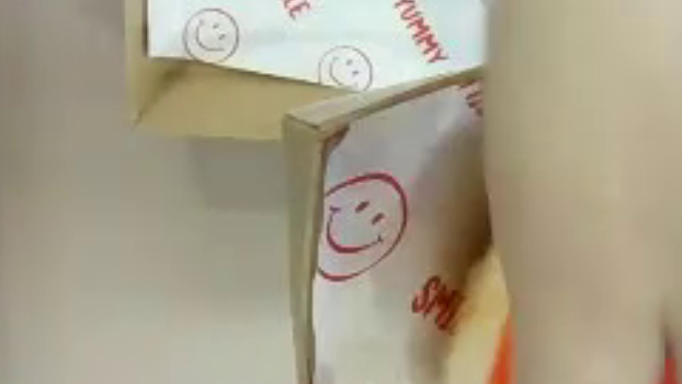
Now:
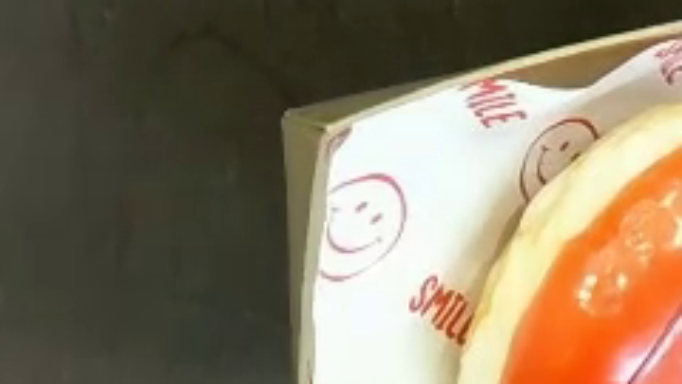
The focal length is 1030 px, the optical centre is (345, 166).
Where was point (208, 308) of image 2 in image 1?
out of view
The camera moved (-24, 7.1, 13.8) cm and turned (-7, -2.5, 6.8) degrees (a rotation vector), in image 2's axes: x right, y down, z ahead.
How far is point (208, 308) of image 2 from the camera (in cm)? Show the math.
Match in image 1: out of view, so can't triangulate
Estimated depth: about 22.8 cm
